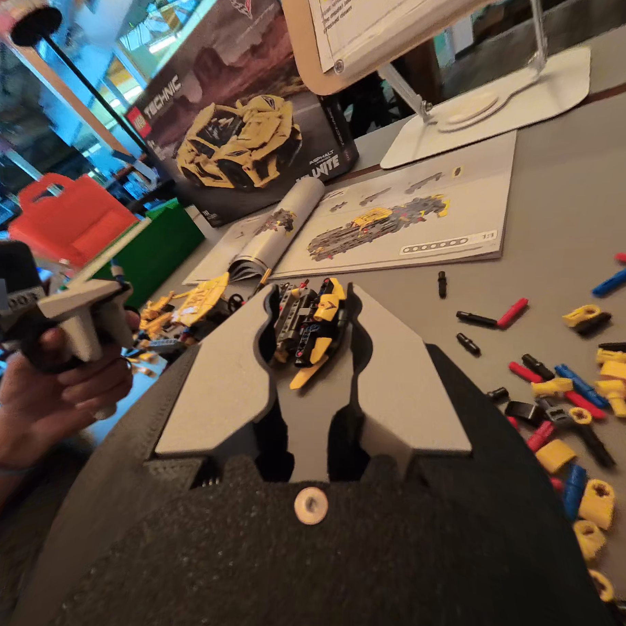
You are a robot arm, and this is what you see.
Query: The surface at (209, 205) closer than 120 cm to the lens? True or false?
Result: true
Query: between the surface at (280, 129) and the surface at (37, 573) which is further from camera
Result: the surface at (280, 129)
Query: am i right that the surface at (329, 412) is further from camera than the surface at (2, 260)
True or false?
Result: false
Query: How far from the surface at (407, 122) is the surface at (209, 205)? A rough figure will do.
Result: 44 cm
